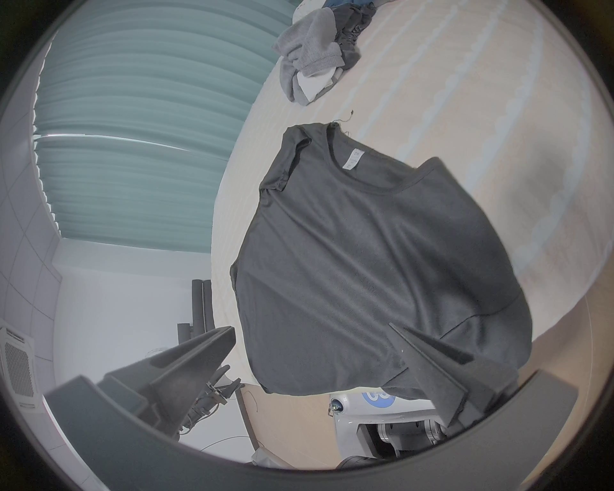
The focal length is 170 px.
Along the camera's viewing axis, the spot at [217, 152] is 1.36 meters out.
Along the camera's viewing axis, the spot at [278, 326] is 0.30 meters out.
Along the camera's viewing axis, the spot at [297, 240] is 0.28 meters out.
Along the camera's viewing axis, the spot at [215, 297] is 0.90 meters out.
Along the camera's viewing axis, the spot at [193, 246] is 2.24 meters out.
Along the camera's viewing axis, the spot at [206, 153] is 1.32 meters out.
